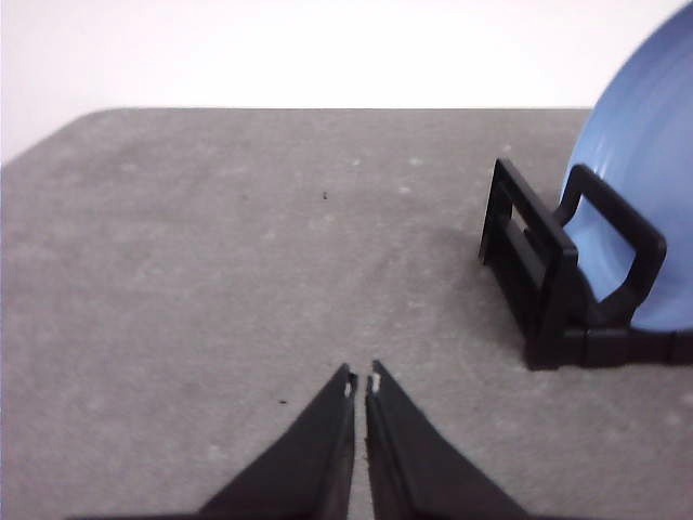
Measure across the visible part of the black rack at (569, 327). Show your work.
Physical span ≈ 13.0 cm
Edge pixels: (581, 165), (589, 366)
Apparent span = √((589 - 581)² + (366 - 165)²) = 201 px
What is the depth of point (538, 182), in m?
0.494
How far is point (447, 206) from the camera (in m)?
0.453
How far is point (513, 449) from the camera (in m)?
0.239
